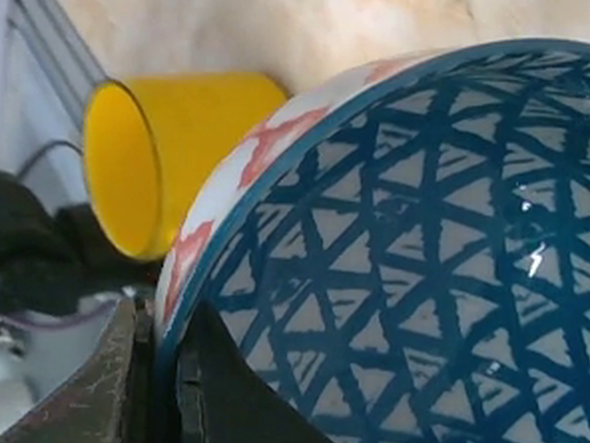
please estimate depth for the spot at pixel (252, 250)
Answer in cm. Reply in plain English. 15.9 cm or so.
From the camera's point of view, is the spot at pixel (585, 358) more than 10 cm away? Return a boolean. True
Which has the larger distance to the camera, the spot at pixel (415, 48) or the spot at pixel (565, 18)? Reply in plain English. The spot at pixel (415, 48) is the farther one.
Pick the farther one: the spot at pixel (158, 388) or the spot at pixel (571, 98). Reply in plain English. The spot at pixel (571, 98) is more distant.
